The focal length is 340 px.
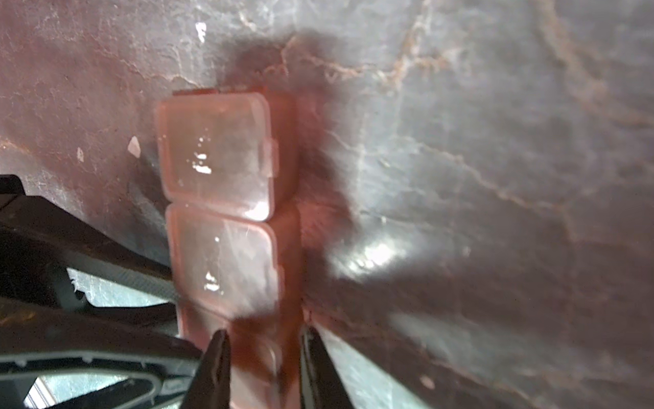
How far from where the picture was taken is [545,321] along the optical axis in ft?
0.277

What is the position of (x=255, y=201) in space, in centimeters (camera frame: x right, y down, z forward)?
(-1.8, -0.1, 8.4)

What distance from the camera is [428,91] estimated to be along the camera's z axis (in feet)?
0.260

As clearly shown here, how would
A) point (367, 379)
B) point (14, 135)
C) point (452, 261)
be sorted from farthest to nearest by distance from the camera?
1. point (14, 135)
2. point (367, 379)
3. point (452, 261)

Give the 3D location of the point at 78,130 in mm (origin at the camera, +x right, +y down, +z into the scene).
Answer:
(-122, -33, 148)

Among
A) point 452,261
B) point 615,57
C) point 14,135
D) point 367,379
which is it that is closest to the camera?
point 615,57

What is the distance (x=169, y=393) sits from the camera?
4.15 inches

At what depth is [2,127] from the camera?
0.629 ft

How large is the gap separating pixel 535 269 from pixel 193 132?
0.082 metres

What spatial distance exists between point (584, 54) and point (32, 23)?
0.220 m

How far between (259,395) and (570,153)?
9.1cm

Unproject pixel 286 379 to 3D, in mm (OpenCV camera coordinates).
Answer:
(-12, 44, 101)

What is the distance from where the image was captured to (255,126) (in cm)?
7.8

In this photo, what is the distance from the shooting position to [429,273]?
0.302 ft

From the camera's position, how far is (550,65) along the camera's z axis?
7.0 cm

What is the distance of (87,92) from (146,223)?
0.064 metres

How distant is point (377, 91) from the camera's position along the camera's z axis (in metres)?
0.084

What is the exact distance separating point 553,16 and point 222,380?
0.310ft

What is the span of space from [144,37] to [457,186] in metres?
0.113

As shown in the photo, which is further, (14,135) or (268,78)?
(14,135)

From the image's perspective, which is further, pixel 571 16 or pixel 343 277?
pixel 343 277

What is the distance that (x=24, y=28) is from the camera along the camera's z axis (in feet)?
0.489

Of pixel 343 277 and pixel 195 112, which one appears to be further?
pixel 343 277
